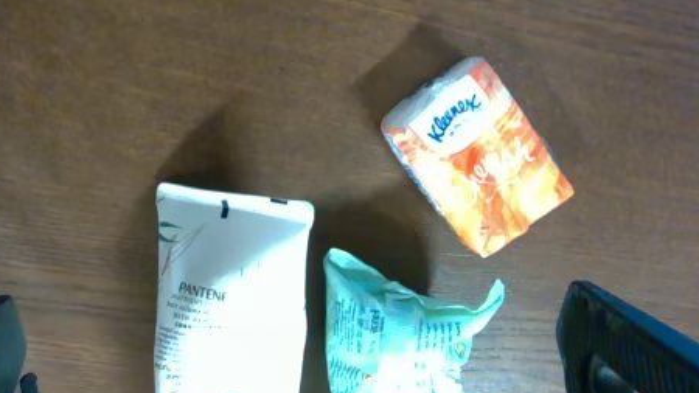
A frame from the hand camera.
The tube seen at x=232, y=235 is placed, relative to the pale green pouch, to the left in this shot.
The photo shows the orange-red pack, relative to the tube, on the right.
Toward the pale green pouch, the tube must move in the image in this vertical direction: down.
